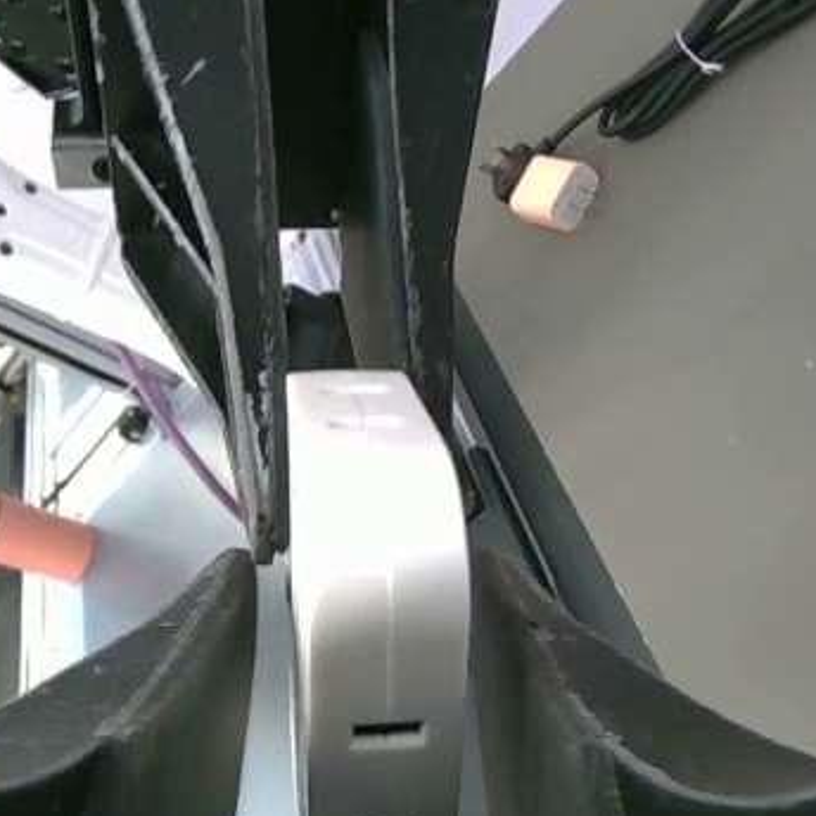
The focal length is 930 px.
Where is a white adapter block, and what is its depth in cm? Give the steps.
Location: (383, 670)
Edges: (296, 662), (467, 654)
Apparent span = √((467 − 296)² + (662 − 654)²) = 171 px
Actual span ≈ 1.7 cm
Depth = focal length × actual span ÷ apparent span = 930 × 1.7 ÷ 171 = 9.2 cm
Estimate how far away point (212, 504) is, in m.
0.811
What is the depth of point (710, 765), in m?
0.069
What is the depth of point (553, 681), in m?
0.091
